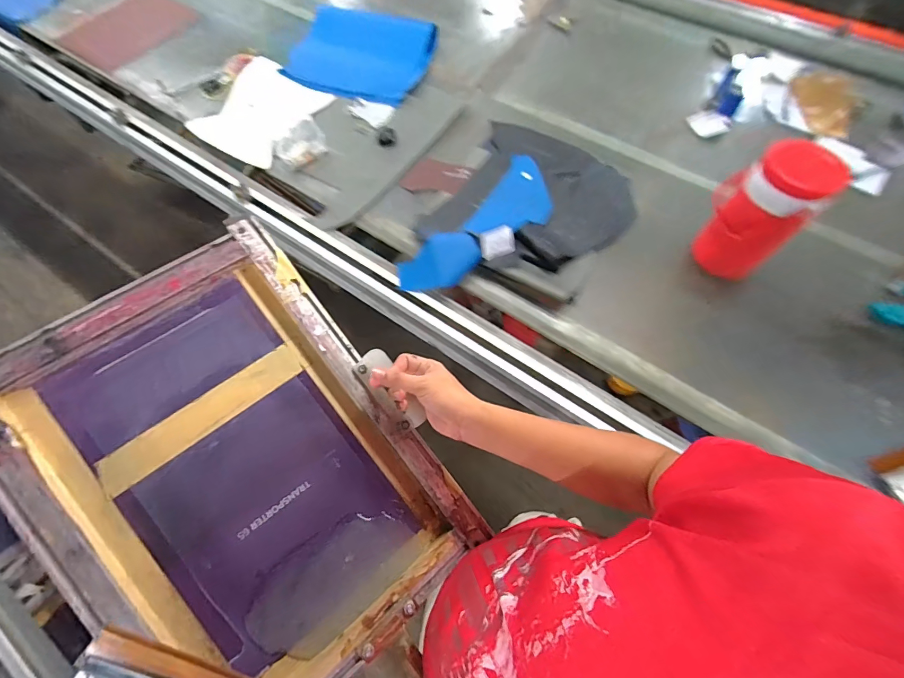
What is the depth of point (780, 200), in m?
0.71
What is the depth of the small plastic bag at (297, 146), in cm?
100.2
